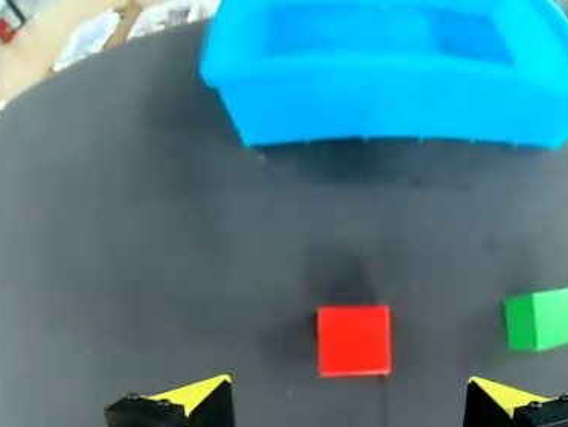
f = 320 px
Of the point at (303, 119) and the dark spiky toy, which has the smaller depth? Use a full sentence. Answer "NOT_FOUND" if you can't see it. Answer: NOT_FOUND
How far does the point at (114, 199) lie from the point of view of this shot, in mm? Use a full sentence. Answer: The point at (114, 199) lies at roughly 199 millimetres from the camera.
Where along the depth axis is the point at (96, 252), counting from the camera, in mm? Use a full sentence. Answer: The camera sees the point at (96, 252) at a depth of 188 millimetres.
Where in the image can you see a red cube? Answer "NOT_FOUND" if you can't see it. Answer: (354, 339)
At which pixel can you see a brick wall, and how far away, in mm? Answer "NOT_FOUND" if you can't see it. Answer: NOT_FOUND
